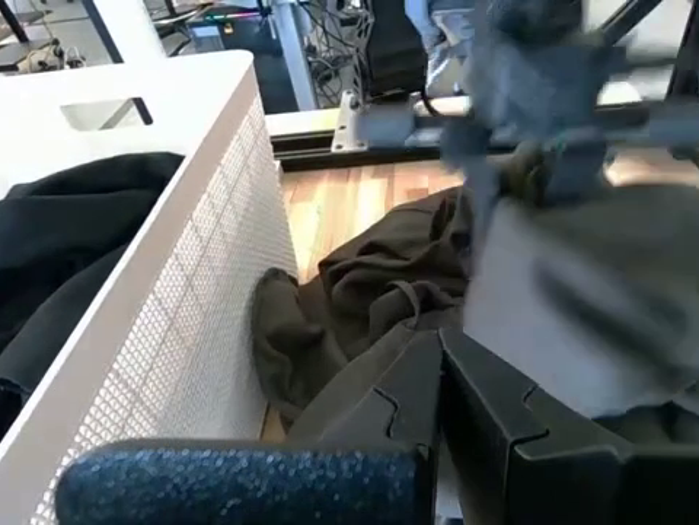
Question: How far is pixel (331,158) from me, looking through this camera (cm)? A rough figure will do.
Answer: Approximately 68 centimeters

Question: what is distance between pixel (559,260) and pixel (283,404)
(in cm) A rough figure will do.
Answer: Approximately 23 centimeters

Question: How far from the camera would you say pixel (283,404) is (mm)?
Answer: Approximately 351 millimeters

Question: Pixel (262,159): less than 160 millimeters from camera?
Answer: No

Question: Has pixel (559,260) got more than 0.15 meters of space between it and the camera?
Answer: Yes

